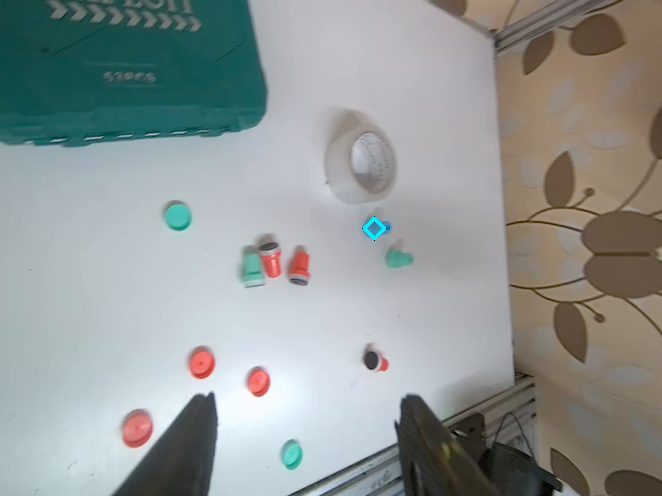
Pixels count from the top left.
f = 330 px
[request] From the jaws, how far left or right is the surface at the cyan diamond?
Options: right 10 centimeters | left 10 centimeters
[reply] right 10 centimeters
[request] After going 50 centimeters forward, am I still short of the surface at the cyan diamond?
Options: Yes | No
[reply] No
